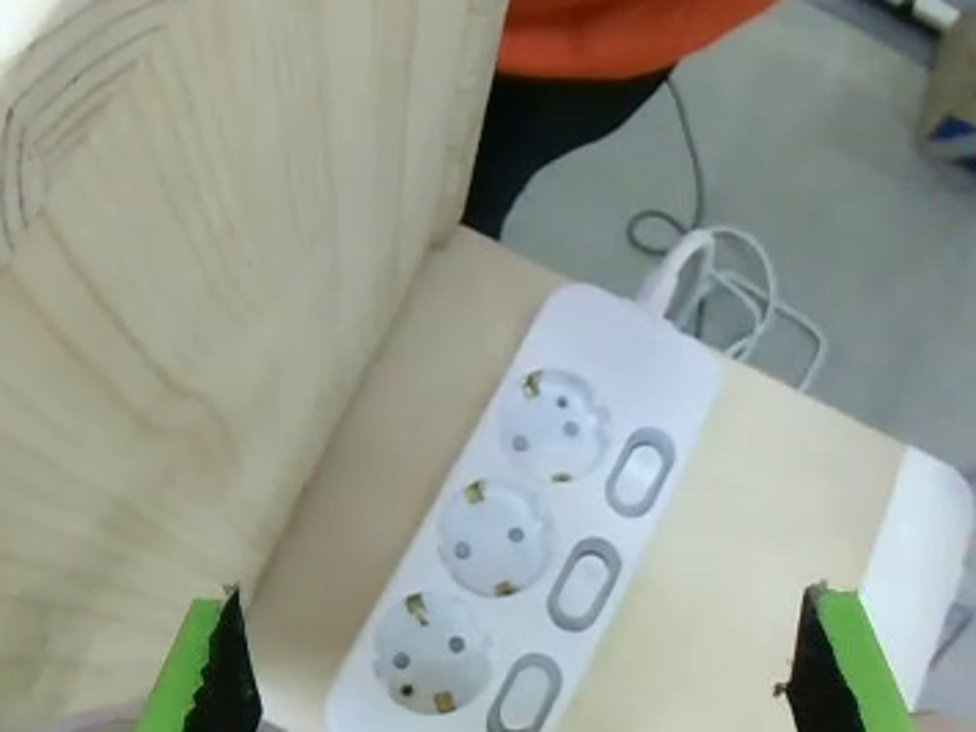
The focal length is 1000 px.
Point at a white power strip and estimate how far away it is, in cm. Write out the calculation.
Location: (460, 675)
Edges: (434, 502), (623, 599)
Span in pixels = sqrt((623 - 434)**2 + (599 - 502)**2) = 212 px
Physical span ~ 6.9 cm
Distance = focal length * physical span / span in pixels = 1000 * 6.9 / 212 = 32.5 cm
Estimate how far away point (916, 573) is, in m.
0.368
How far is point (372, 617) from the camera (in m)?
0.305
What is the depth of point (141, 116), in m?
0.100
